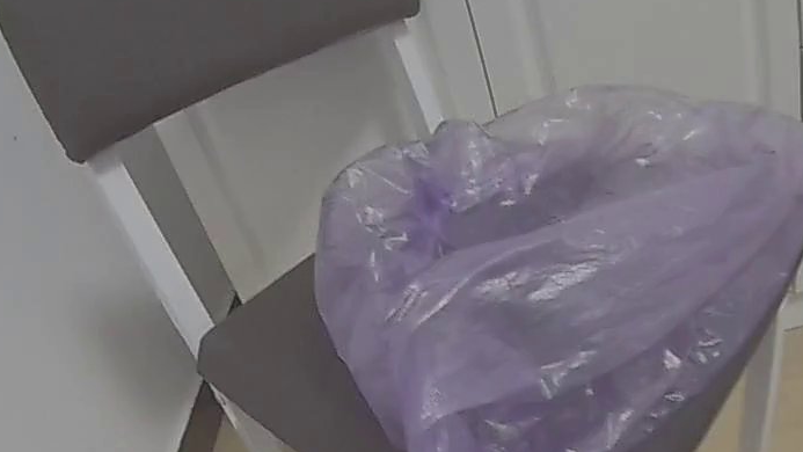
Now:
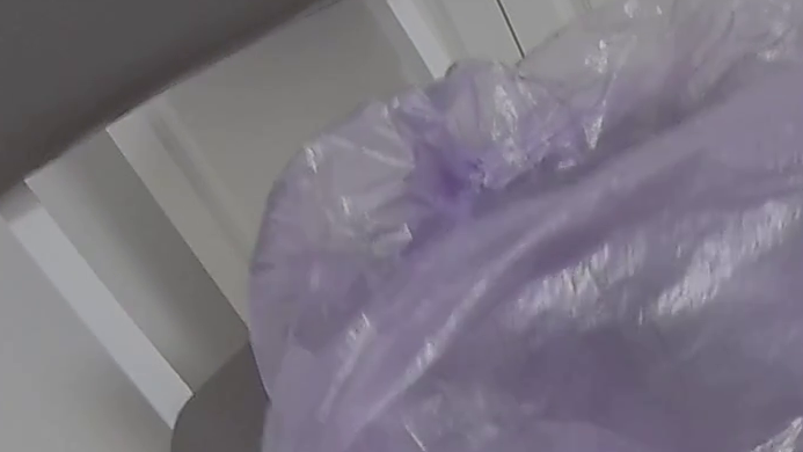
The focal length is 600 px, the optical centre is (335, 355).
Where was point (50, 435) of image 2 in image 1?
[48, 354]
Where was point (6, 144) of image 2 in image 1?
[108, 117]
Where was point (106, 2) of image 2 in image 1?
[193, 19]
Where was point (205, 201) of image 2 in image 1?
[213, 171]
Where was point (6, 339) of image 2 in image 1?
[19, 266]
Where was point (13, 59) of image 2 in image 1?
[121, 53]
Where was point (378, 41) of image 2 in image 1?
[380, 67]
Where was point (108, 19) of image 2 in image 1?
[194, 32]
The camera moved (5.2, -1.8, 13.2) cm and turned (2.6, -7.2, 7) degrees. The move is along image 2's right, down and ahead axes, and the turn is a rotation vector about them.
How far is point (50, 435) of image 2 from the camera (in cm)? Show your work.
In image 1: (48, 354)
Lens distortion: too large to triangulate
Depth ≈ 64.5 cm
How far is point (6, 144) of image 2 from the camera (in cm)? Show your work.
In image 1: (108, 117)
Lens distortion: too large to triangulate
Depth ≈ 30.2 cm
